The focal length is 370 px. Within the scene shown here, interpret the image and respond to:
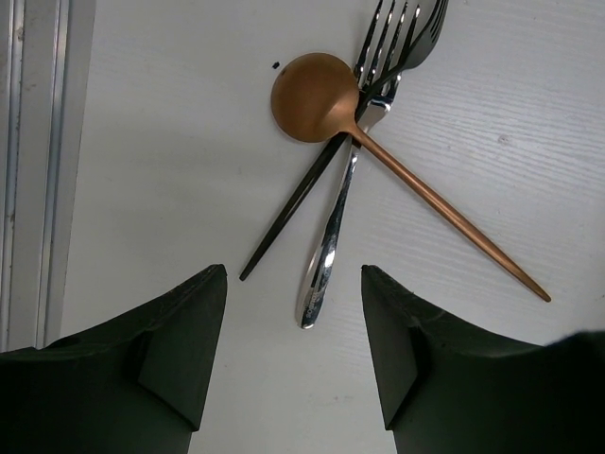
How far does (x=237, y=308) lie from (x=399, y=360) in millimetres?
169

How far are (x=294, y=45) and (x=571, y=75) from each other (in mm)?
153

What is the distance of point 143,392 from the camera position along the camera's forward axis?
75 millimetres

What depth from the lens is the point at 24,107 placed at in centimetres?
24.1

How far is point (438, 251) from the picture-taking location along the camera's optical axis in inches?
8.86

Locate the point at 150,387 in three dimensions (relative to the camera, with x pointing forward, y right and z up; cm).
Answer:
(7.9, -3.3, -3.3)

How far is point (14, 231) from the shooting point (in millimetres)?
260

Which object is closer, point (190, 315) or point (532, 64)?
point (190, 315)

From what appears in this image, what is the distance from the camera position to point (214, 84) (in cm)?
21.5

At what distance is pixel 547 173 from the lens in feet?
0.693

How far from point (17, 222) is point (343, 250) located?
229mm

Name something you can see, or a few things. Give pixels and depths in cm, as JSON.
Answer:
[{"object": "copper spoon", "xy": [316, 97], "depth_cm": 20.1}, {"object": "silver fork", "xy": [326, 255], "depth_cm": 22.9}, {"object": "black fork", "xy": [302, 195], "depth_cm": 22.0}]

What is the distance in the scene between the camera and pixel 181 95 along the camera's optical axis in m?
0.217

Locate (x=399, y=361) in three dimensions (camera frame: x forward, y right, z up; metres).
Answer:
(0.089, 0.023, -0.031)

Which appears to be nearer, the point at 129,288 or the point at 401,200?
the point at 401,200

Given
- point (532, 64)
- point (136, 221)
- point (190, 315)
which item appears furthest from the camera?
point (136, 221)

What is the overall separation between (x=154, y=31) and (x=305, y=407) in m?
0.256

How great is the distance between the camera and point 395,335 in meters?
0.091
